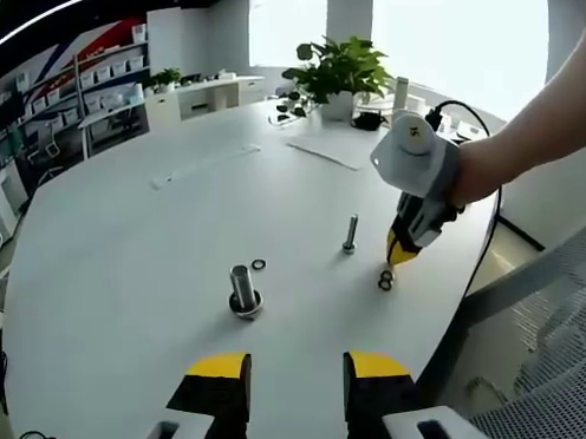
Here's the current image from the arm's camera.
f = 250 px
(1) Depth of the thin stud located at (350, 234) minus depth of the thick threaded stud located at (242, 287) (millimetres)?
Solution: Around 96 mm.
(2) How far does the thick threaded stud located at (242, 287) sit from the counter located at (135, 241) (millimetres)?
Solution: Around 258 mm.
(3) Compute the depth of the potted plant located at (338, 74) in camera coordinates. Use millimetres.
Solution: Around 786 mm.
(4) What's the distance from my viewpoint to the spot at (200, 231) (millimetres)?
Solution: Around 385 mm.
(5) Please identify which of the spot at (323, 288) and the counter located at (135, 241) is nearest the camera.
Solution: The spot at (323, 288).
